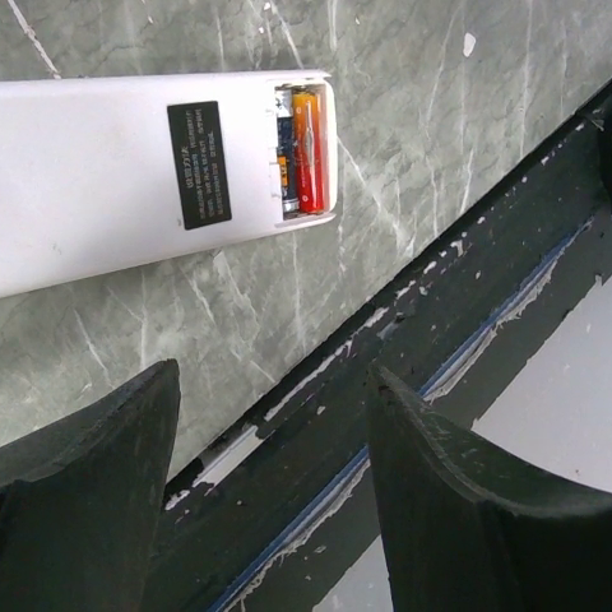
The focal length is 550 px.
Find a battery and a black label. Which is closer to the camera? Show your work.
Battery: pixel (304, 101), depth ~ 19.0 cm
Black label: pixel (194, 117), depth ~ 16.3 cm
Comparison: 16.3 < 19.0
Closer: black label
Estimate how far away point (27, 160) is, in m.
0.14
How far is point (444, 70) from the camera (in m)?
0.24
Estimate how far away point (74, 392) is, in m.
0.18
